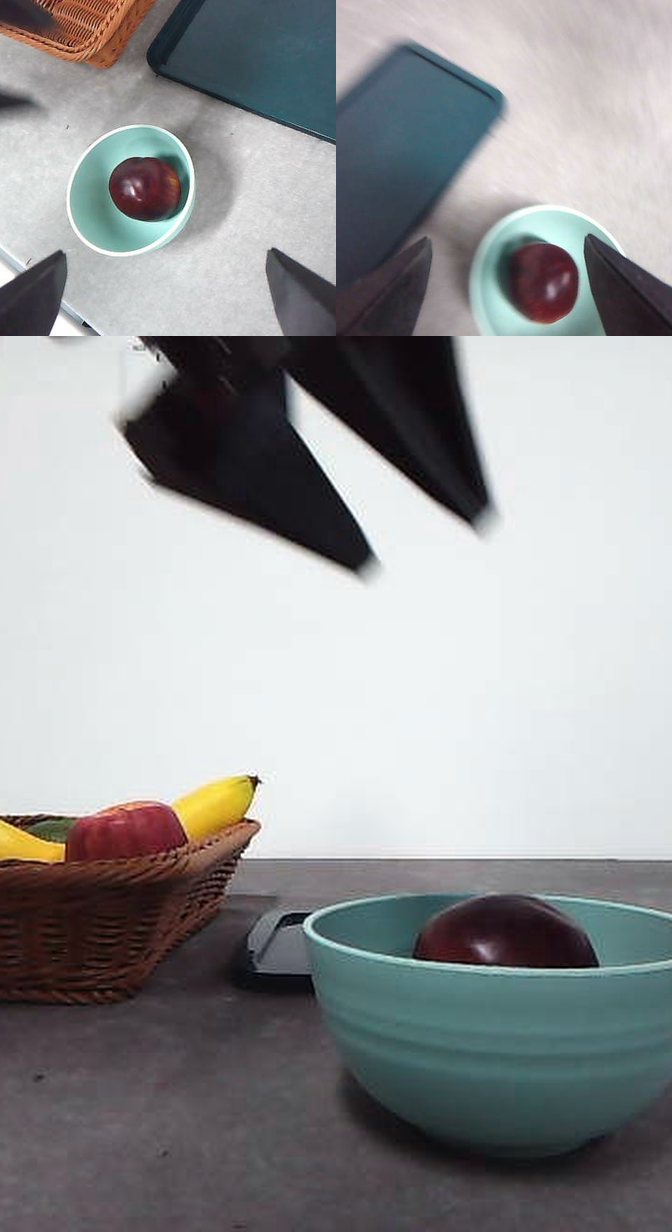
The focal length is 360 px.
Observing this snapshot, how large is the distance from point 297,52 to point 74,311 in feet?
1.098

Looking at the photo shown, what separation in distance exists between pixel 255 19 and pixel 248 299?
0.940ft

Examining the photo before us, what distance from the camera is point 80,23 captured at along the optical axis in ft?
1.578

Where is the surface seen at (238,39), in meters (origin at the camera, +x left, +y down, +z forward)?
(-0.076, -0.138, 0.397)

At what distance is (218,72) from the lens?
39.0cm

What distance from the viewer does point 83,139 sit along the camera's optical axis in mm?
422

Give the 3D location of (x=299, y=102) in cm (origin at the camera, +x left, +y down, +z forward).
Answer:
(-12.4, -6.1, 34.7)

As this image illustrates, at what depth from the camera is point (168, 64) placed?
41.6 cm

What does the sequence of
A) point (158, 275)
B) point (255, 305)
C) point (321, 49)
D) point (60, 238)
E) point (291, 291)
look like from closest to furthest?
point (291, 291) < point (255, 305) < point (158, 275) < point (321, 49) < point (60, 238)

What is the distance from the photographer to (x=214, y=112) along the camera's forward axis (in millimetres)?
378

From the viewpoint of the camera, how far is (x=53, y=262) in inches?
4.36

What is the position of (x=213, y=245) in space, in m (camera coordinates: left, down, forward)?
(-0.041, 0.069, 0.329)

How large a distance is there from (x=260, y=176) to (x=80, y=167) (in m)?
0.165

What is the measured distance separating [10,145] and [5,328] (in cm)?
41.0

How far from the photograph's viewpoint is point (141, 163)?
0.318m

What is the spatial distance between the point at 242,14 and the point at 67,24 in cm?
23.0

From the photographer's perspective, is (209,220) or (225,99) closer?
(209,220)

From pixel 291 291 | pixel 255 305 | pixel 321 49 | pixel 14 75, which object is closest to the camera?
pixel 291 291

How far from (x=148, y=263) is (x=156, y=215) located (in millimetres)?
56

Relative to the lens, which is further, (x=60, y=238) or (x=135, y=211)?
(x=60, y=238)

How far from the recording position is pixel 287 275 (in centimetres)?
10.2

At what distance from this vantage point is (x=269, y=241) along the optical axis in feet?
1.032
